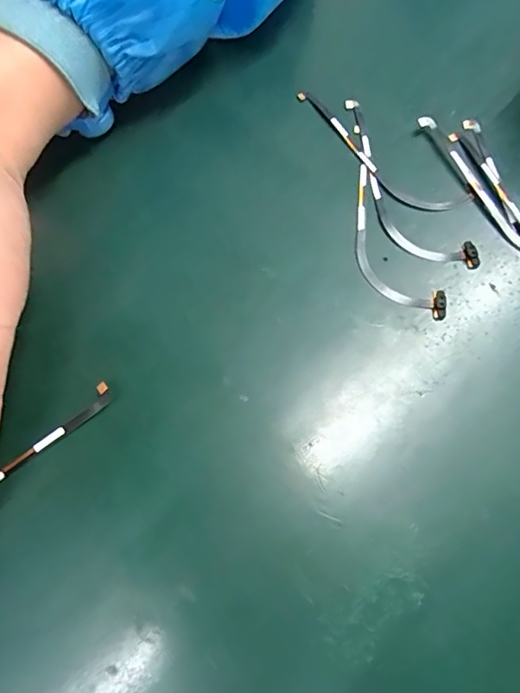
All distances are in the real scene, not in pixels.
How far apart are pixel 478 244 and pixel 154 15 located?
0.143 meters

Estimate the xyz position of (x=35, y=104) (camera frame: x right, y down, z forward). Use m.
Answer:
(-0.074, -0.080, 0.160)

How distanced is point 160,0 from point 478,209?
0.138 meters

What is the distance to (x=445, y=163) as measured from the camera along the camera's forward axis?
19.5 cm

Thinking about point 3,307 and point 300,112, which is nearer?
point 3,307

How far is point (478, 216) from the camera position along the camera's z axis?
0.608 ft

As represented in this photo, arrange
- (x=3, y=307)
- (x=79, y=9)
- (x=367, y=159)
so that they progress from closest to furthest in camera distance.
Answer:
(x=3, y=307)
(x=79, y=9)
(x=367, y=159)

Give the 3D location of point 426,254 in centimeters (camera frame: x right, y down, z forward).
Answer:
(6.1, -3.4, 17.7)

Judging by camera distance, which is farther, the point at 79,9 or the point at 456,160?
the point at 456,160

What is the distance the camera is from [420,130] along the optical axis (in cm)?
20.0

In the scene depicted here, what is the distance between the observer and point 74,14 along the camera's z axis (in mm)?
164

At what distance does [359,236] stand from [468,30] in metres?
0.347

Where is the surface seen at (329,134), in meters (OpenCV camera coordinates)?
(0.029, -0.088, 0.200)

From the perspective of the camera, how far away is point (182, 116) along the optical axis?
0.202 metres

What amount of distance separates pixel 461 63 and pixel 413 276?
0.357 m

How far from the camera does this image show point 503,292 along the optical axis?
0.172 metres

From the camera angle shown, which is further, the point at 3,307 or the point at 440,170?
the point at 440,170

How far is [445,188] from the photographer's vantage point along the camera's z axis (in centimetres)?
19.1

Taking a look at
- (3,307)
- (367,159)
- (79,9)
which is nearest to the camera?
(3,307)

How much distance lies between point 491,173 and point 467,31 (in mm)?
305

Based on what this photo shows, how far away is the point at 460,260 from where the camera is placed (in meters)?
0.176

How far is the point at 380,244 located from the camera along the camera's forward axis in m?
0.180

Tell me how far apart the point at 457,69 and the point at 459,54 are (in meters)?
0.012
